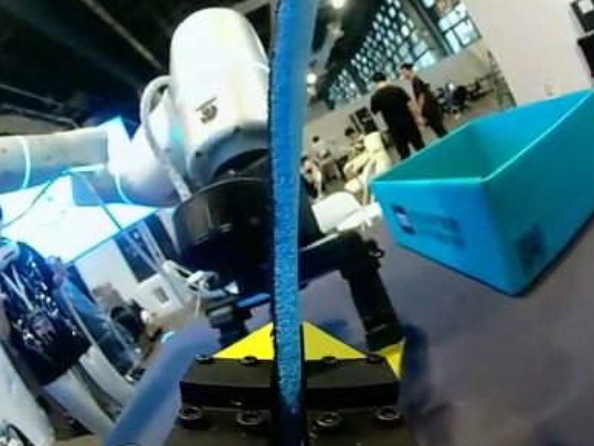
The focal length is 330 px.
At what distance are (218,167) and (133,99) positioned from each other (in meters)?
7.34

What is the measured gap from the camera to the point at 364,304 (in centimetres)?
19.8

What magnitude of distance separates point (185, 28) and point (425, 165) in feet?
1.74

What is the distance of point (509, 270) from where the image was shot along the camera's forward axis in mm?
294

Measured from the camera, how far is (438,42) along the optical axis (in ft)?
19.26

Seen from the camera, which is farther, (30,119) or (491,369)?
(30,119)

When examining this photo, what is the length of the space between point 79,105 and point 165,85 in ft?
22.92

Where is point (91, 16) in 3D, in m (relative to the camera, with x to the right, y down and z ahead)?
(-3.403, -3.370, 3.756)

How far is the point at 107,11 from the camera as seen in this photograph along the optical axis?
390.0cm

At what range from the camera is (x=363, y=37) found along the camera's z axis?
731.1 cm

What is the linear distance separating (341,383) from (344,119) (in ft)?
23.90

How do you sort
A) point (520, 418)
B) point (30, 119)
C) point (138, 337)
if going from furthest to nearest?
point (30, 119) > point (138, 337) > point (520, 418)

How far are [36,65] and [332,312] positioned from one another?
20.028 feet

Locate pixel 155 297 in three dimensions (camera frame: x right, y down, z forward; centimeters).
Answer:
(-202.3, 108.2, 426.6)

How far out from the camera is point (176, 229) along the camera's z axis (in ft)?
0.57

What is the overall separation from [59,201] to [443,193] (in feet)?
6.39

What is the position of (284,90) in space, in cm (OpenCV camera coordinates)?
(-0.3, -2.9, 6.7)

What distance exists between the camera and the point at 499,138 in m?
0.56

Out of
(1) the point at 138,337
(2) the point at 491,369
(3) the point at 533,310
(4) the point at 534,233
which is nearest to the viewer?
(2) the point at 491,369

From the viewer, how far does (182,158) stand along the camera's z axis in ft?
0.94

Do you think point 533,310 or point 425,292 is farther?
point 425,292

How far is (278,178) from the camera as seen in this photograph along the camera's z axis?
0.238ft

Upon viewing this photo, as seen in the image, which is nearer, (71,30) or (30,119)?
(71,30)
